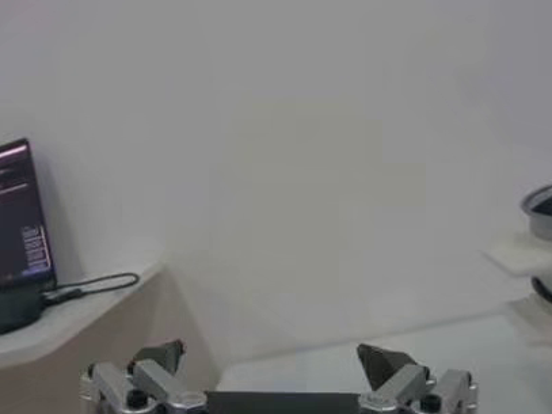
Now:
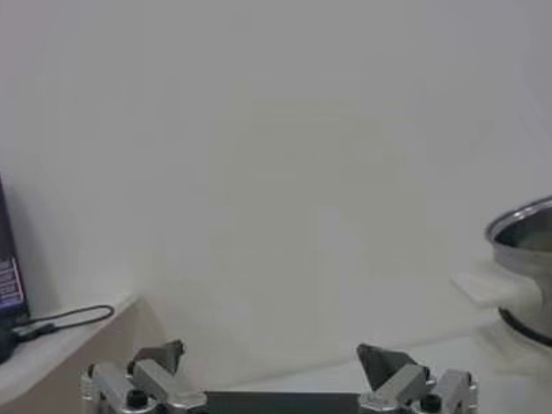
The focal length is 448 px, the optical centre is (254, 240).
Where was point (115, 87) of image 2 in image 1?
[145, 57]
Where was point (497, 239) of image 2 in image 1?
[534, 210]
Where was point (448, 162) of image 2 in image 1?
[481, 138]
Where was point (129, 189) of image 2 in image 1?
[156, 160]
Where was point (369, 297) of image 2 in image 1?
[394, 275]
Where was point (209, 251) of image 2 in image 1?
[234, 224]
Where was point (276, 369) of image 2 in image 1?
[297, 344]
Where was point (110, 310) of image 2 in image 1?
[136, 277]
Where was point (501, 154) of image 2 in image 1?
[537, 131]
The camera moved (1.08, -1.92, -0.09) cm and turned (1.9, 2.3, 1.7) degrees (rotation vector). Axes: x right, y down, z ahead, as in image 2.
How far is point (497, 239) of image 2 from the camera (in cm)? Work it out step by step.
Match in image 1: (534, 210)
Lens distortion: small
Corrected for the turn = (534, 210) rotated by (-1.9, -2.3, -1.7) degrees = (508, 218)
Shift in y = 218 − 239 = -21 px
Pixels from centre = 218 − 240 = -22 px
Depth = (focal length × move down − pixels from centre × move ahead) / shift = (448 × (-1.92) − (-22) × (-0.09)) / (-21) = (-860.16 − 1.98) / (-21) = -862.14 / (-21) = 41.1 cm
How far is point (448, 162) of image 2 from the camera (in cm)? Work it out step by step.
Match in image 1: (481, 138)
Lens distortion: small
Corrected for the turn = (481, 138) rotated by (-1.9, -2.3, -1.7) degrees = (455, 149)
Shift in y = 149 − 162 = -13 px
Pixels from centre = 149 − 240 = -91 px
Depth = (focal length × move down − pixels from centre × move ahead) / shift = (448 × (-1.92) − (-91) × (-0.09)) / (-13) = (-860.16 − 8.19) / (-13) = -868.35 / (-13) = 66.8 cm
